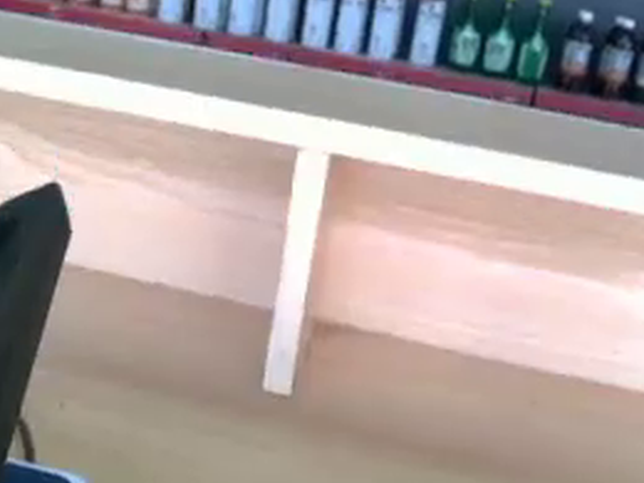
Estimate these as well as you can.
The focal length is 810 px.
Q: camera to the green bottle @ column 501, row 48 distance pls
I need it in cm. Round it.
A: 178 cm.
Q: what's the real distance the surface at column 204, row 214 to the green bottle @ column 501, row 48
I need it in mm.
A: 1386 mm.
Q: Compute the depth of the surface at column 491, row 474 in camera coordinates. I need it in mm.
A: 426 mm.
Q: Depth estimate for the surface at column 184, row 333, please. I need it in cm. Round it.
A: 52 cm.
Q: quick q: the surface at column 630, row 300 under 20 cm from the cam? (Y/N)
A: N.
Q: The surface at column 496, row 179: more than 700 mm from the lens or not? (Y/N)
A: N.
